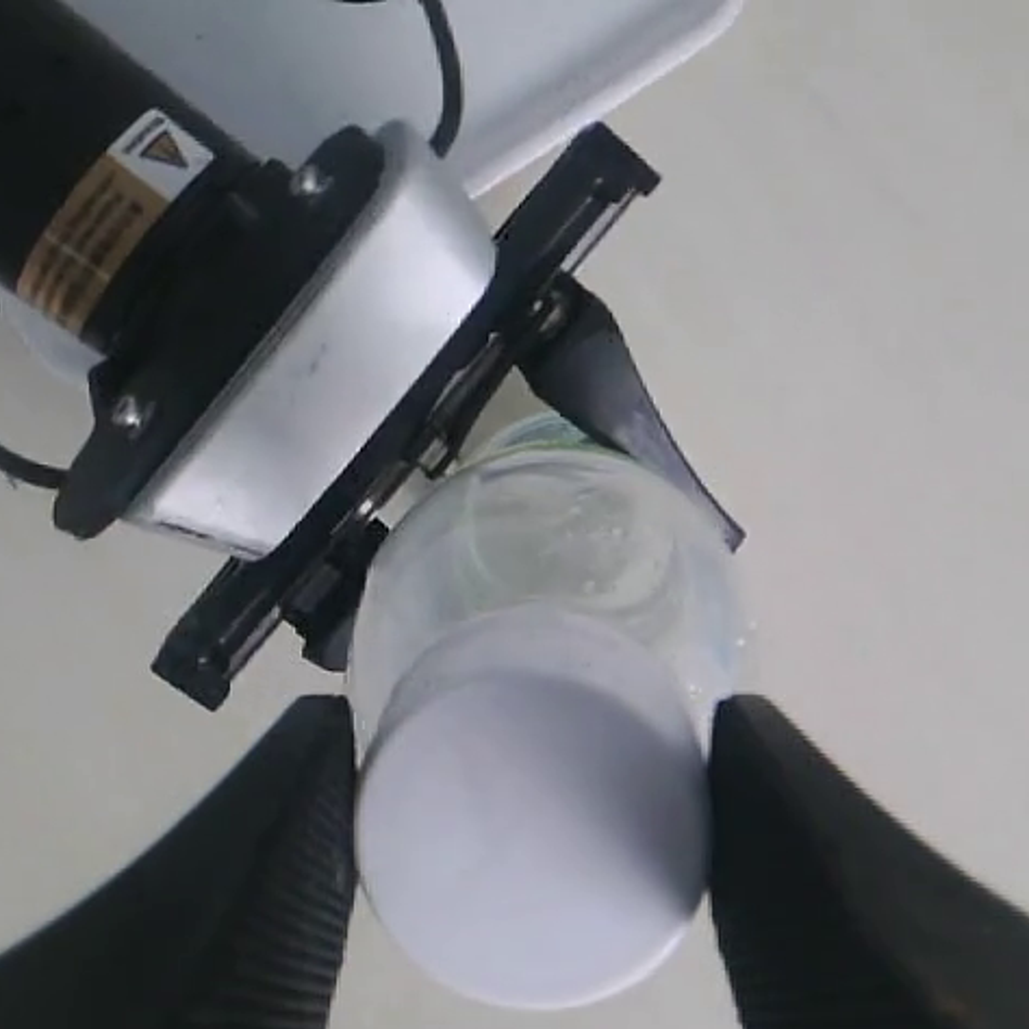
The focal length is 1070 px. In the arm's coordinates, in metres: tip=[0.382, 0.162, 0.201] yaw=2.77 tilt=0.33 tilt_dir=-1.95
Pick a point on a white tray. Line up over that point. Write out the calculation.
White tray: pixel (559, 53)
Going straight down, the gripper lands at: (510, 564)
Gap right in the picture ≈ 0.012 m
Gap up in the picture ≈ 0.165 m
Picture right, in the arm's axes = (cos(yaw), sin(yaw)) = (cos(2.77), sin(2.77)) = (-0.932, 0.363)
Picture up, in the arm's axes = (-sin(yaw), cos(yaw)) = (-0.363, -0.932)
Move = gap right × picture right + gap up × picture up = 0.012 × (-0.932, 0.363) + 0.165 × (-0.363, -0.932) = (-0.071, -0.149) m
New position = tip + move = (0.382, 0.162) + (-0.071, -0.149) = (0.311, 0.013) m
Length of the move = √((-0.071)² + (-0.149)²) = 0.165 m
Already lined up (within 0.02 m)? 0.165 ≥ 0.02, so no
